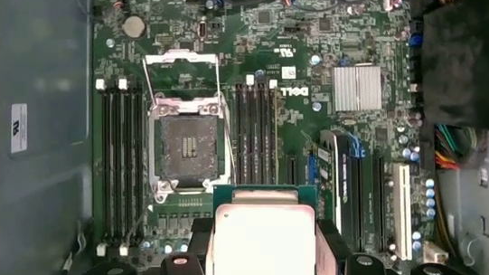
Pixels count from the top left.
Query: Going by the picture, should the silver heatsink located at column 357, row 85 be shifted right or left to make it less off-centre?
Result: Left
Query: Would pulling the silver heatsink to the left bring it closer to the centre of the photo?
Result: Yes
